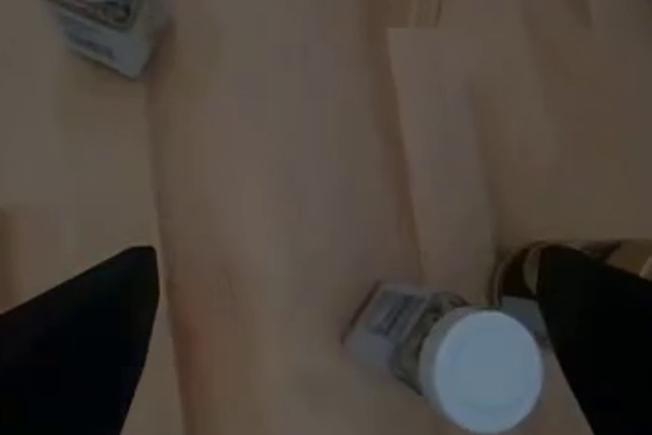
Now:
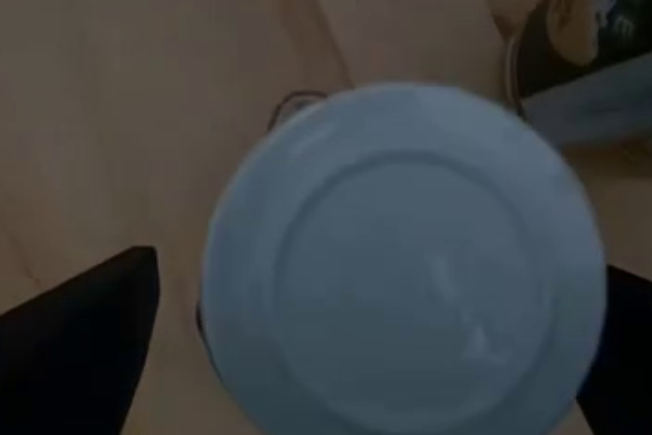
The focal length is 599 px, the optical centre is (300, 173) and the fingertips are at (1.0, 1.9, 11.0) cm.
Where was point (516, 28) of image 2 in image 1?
[505, 258]
